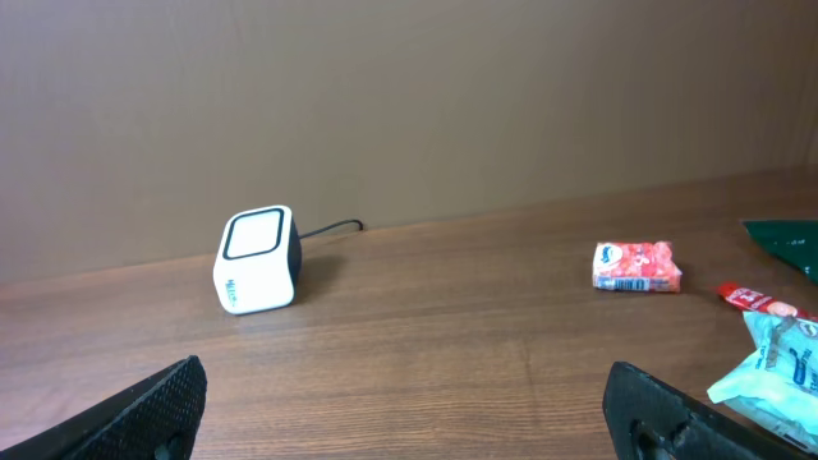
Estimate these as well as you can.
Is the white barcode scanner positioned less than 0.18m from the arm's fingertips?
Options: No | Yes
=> No
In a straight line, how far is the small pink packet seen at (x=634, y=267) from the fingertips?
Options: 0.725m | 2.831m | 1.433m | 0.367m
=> 0.367m
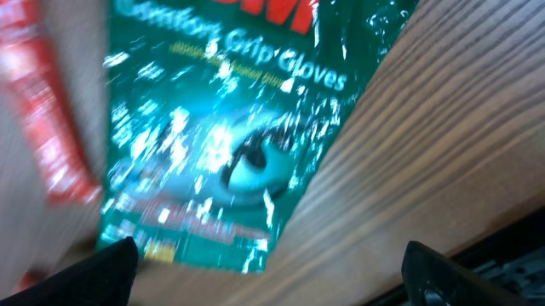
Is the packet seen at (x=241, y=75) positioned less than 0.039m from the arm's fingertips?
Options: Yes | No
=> No
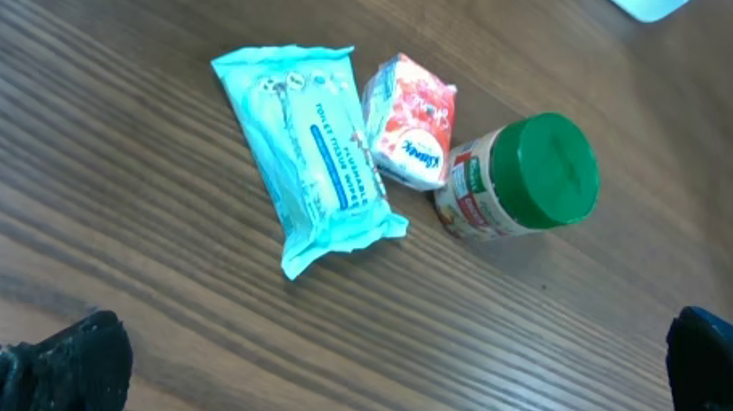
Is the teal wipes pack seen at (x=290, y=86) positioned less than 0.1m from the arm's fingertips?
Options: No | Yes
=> No
